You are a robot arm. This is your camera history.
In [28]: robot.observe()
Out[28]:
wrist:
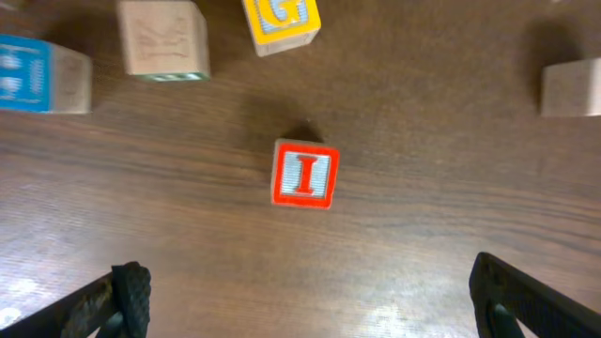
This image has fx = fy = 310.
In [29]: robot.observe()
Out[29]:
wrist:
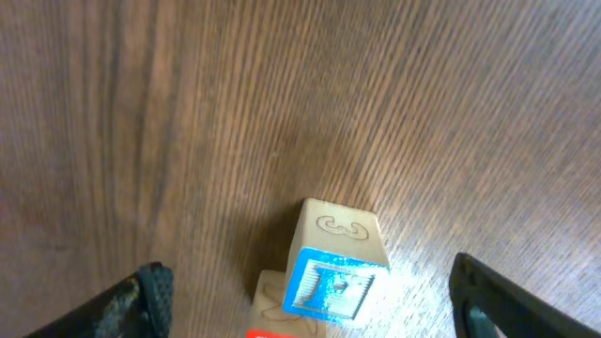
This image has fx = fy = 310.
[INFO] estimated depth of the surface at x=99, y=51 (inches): 4.0
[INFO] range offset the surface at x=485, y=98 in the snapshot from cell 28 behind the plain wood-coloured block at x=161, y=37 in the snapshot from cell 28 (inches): 2.2
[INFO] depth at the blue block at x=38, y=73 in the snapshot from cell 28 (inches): 5.1
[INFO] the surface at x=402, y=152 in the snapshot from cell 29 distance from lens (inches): 4.3
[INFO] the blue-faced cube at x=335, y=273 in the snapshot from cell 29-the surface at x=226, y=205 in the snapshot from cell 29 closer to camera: blue-faced cube at x=335, y=273 in the snapshot from cell 29
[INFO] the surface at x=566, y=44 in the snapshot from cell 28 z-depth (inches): 7.4
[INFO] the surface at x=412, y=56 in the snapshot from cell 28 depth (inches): 7.0
